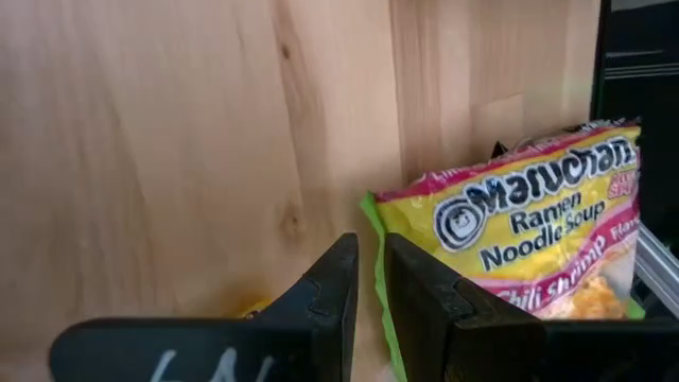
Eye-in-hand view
Say the depth of the spot at pixel (x=519, y=288). (in cm) No need to be exact.
13 cm.

Depth reading at the spot at pixel (x=228, y=17), in cm? No need to be exact.
9 cm.

Is the spot at pixel (x=51, y=122) farther from the camera than the spot at pixel (x=611, y=253), or is it the other way around?
The spot at pixel (x=611, y=253).

Determine whether the spot at pixel (x=201, y=134) is positioned farther from the camera than the spot at pixel (x=524, y=293). True or false?
False.

What depth does the camera see the spot at pixel (x=189, y=205) at, in cm? No need to be exact.
10 cm.

Distance from the spot at pixel (x=519, y=288) to the spot at pixel (x=189, y=205), in cm? No need to be exact.
12 cm.

